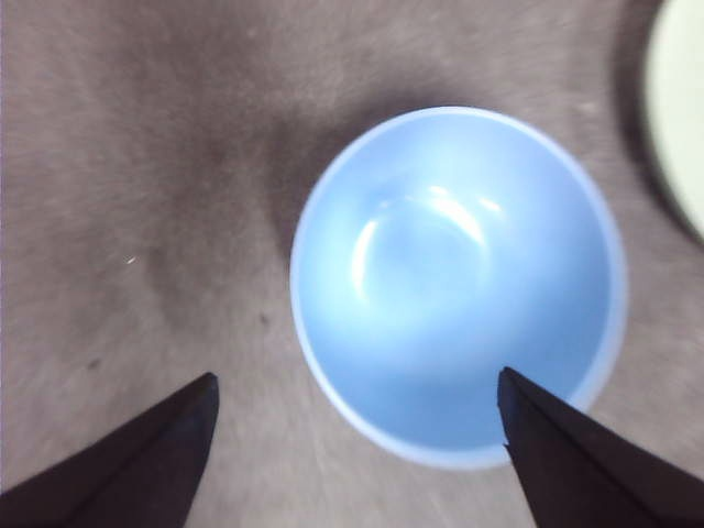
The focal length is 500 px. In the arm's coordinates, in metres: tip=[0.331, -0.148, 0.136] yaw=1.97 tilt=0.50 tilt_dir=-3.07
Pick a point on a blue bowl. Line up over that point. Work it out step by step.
Blue bowl: pixel (457, 281)
Spot straight below the gripper: (332, 362)
Gap right in the image ~ 0.067 m
Gap up in the image ~ 0.035 m
Image right, in the arm's axes = (cos(yaw), sin(yaw)) = (cos(1.97), sin(1.97)) = (-0.389, 0.921)
Image up, in the arm's axes = (-sin(yaw), cos(yaw)) = (-0.921, -0.389)
Move = gap right * image right + gap up * image up = 0.067 * (-0.389, 0.921) + 0.035 * (-0.921, -0.389) = (-0.058, 0.048) m
Goal = tip + move = (0.331, -0.148) + (-0.058, 0.048) = (0.273, -0.100) m
Length of the move = sqrt((-0.058)**2 + 0.048**2) = 0.075 m
Lined up already (within 0.02 m)? 0.075 >= 0.02, so no
